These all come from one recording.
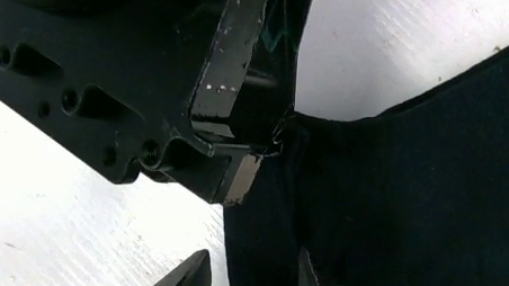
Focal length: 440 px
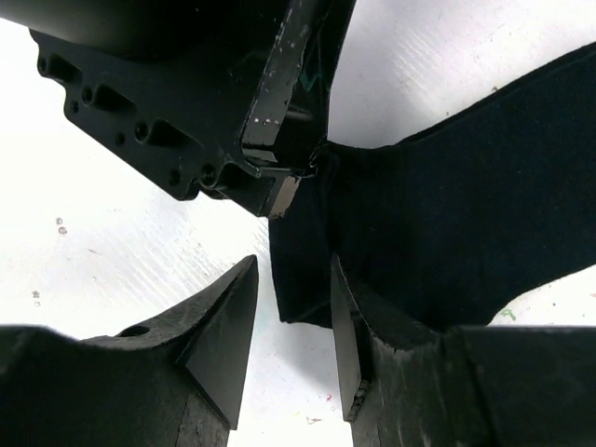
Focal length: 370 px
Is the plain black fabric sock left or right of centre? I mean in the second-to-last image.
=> right
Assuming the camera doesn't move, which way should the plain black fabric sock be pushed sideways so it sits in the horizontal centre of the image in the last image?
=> left
